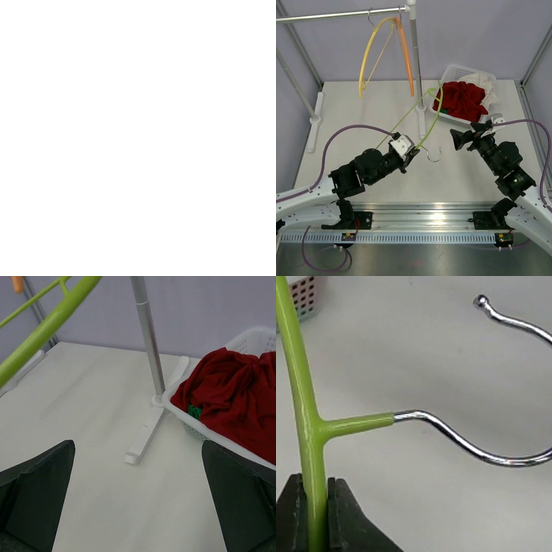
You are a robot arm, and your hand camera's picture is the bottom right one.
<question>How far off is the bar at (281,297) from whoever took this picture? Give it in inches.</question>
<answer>5.2 in</answer>
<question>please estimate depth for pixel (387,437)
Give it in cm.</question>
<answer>46.6 cm</answer>
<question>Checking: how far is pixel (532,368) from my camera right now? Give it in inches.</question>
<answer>20.9 in</answer>
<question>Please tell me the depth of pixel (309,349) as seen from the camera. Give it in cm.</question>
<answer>52.4 cm</answer>
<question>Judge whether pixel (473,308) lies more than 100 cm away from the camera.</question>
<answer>no</answer>
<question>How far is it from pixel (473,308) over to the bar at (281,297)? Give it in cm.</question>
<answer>46.8 cm</answer>
